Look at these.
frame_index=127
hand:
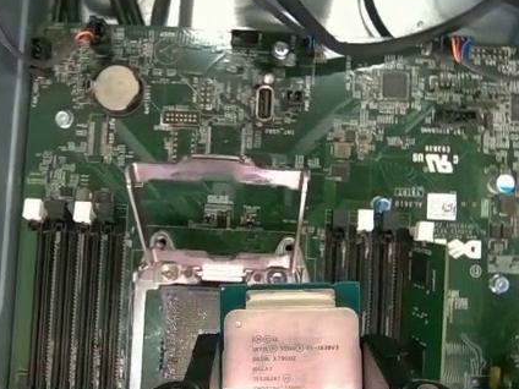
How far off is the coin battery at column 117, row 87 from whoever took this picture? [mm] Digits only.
210
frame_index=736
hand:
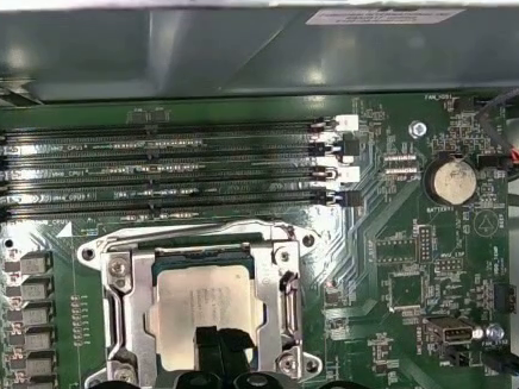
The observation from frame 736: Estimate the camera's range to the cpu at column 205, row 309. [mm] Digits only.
194
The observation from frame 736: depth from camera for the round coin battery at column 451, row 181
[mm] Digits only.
206
